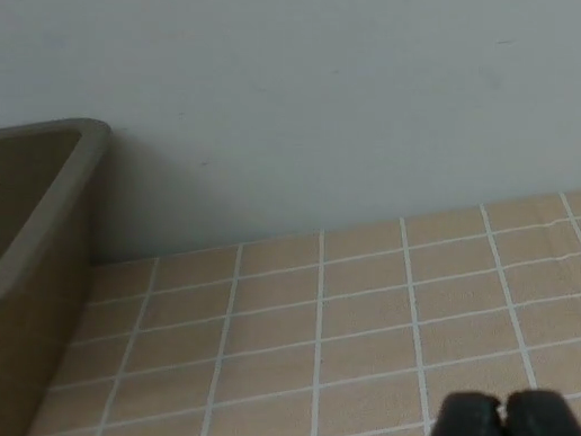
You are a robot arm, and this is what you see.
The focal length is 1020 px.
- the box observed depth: 16.6 inches.
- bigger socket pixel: Not in this picture.
